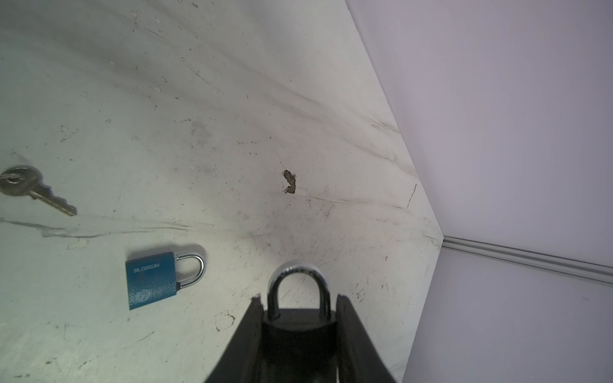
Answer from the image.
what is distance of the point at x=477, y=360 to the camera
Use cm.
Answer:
Depth: 53.5 centimeters.
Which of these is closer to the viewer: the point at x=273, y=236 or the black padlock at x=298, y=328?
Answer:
The black padlock at x=298, y=328 is closer.
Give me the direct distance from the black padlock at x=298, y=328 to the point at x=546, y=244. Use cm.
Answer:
Estimated: 76.6 centimeters.
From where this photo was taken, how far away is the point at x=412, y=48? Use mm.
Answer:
365 millimeters.
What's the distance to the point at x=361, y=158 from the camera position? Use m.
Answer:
0.390 meters or so.
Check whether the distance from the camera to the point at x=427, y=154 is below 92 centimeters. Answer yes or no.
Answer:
yes
